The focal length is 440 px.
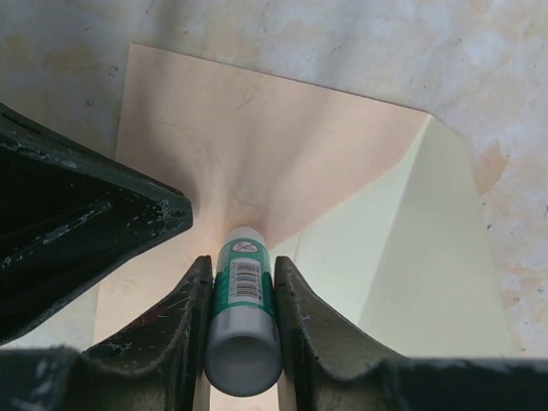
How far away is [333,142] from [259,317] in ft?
0.300

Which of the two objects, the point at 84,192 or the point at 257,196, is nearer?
the point at 84,192

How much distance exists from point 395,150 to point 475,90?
0.036 meters

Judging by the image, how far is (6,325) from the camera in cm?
12.3

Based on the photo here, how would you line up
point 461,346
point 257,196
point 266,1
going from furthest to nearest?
point 461,346, point 257,196, point 266,1

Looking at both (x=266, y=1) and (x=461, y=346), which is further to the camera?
(x=461, y=346)

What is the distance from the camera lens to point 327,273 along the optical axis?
7.24 inches

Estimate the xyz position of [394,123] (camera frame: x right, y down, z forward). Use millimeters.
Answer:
(45, -31, 165)

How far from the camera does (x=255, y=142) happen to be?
0.544 feet

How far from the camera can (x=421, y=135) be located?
0.546 feet

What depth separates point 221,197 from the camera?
17.3cm

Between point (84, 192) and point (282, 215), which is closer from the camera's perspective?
point (84, 192)

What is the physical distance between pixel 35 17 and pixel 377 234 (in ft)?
0.499

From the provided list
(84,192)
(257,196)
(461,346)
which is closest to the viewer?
(84,192)

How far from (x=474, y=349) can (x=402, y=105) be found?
0.379 ft

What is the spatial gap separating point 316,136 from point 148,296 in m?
0.098

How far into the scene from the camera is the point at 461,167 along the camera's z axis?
171 mm

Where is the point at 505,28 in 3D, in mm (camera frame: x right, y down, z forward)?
(81, -62, 155)

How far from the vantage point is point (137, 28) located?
0.501 feet

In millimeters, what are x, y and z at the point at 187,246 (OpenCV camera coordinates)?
(-36, 17, 179)

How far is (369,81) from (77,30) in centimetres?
10.7

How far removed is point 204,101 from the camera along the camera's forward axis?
0.528ft

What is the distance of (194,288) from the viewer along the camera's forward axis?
0.373ft
